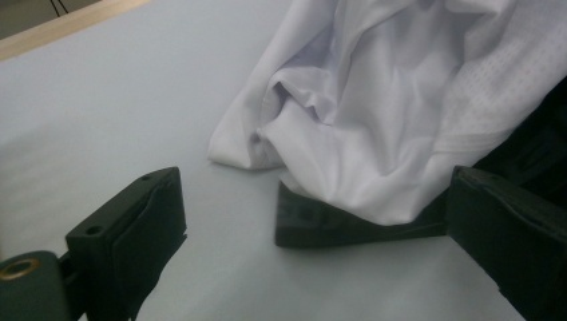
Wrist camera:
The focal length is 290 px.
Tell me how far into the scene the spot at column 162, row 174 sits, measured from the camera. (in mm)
88mm
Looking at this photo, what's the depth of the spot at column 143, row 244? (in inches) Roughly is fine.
3in
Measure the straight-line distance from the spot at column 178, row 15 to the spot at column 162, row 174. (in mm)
240mm
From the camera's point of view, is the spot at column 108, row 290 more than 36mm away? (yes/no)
yes
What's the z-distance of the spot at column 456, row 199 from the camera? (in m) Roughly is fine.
0.08m
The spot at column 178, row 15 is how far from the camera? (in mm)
272mm
